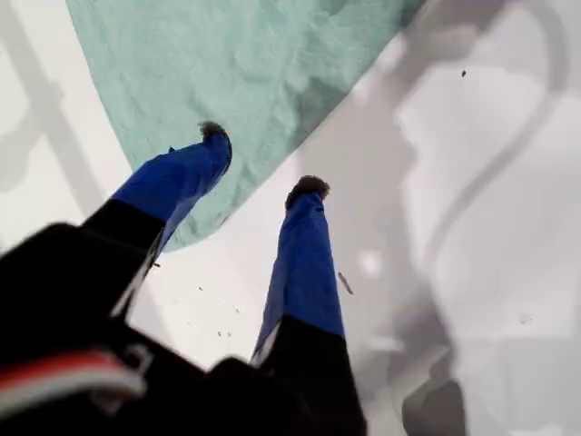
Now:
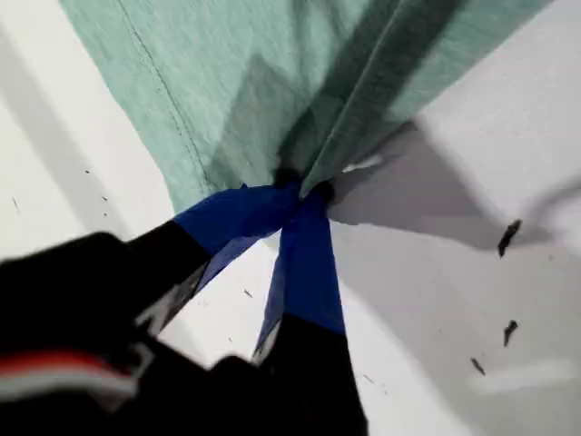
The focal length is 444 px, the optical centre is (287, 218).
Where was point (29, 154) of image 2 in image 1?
[75, 203]
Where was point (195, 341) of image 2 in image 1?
[163, 320]
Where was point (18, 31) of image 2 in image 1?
[94, 136]
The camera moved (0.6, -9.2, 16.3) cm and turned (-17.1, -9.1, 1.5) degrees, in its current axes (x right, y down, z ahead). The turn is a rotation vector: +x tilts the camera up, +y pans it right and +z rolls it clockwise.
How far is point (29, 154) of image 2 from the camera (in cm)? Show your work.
Same point in image 1: (75, 203)
Lens distortion: small
With the camera's turn undone = (75, 203) rotated by (17.1, 9.1, -1.5) degrees = (146, 75)
Disparity in x = 146 - 29 = 117 px
Pixels from centre = 146 - 287 = -141 px
Depth = (focal length * move right - pixels from centre * move ahead) / disparity = (444 * 0.6 - (-141) * 16.3) / 117 = (266.4 - (-2298.3)) / 117 = 2564.7 / 117 = 21.9 cm
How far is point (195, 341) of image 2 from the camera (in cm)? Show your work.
Same point in image 1: (163, 320)
Lens distortion: small
With the camera's turn undone = (163, 320) rotated by (17.1, 9.1, -1.5) degrees = (240, 187)
Disparity in y = 187 - 341 = -154 px
Pixels from centre = 187 - 218 = -31 px
Depth = (focal length * move down - pixels from centre * move ahead) / disparity = (444 * (-9.2) - (-31) * 16.3) / (-154) = (-4084.8 - (-505.3)) / (-154) = -3579.5 / (-154) = 23.2 cm
